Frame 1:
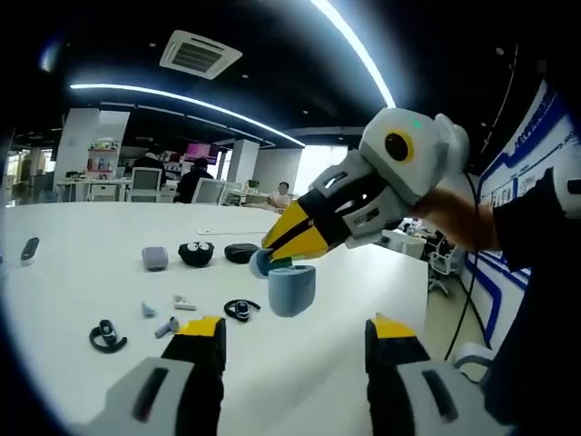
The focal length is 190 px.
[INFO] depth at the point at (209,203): 2017 mm.
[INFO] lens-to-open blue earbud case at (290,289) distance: 121 mm.
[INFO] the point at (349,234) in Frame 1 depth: 149 mm.
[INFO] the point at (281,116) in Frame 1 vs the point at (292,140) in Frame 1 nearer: The point at (281,116) in Frame 1.
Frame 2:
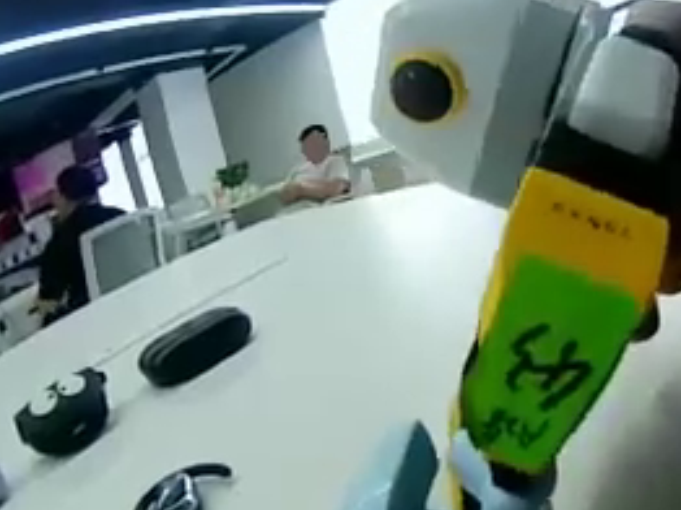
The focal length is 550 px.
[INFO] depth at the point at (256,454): 233 mm.
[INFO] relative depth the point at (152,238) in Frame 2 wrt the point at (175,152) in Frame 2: -4164 mm.
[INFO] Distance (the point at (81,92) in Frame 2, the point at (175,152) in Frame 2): 1402 mm.
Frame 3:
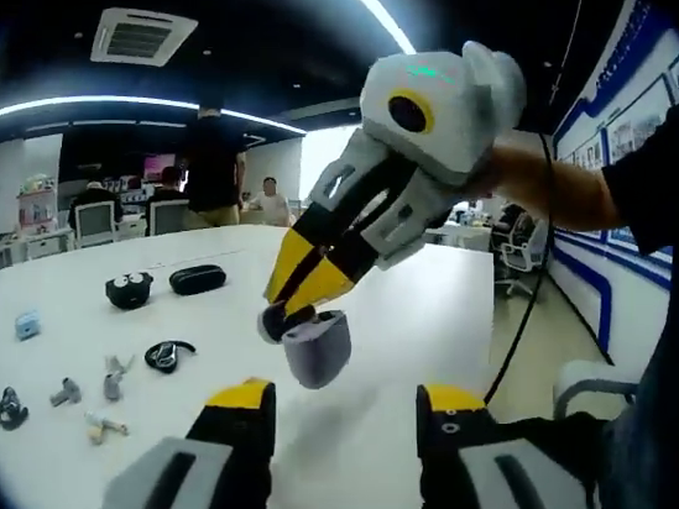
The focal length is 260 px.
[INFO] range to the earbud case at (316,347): 124 mm.
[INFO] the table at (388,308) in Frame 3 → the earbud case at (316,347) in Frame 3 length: 205 mm.
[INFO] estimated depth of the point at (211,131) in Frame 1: 5152 mm.
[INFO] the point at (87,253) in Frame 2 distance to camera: 1949 mm.
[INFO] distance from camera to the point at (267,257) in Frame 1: 148 mm.
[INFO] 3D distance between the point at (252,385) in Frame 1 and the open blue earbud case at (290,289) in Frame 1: 104 mm.
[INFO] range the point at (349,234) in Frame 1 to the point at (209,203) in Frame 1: 2147 mm.
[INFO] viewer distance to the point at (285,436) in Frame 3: 120 mm.
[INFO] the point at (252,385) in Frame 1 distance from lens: 123 mm.
